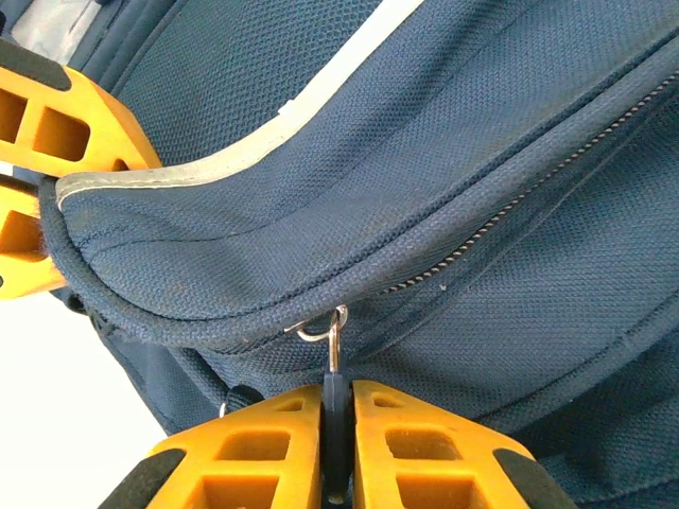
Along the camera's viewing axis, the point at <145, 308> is 78 millimetres out.
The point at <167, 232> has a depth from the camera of 90 millimetres.
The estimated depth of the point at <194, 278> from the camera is 82 millimetres.
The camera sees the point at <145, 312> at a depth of 79 millimetres.
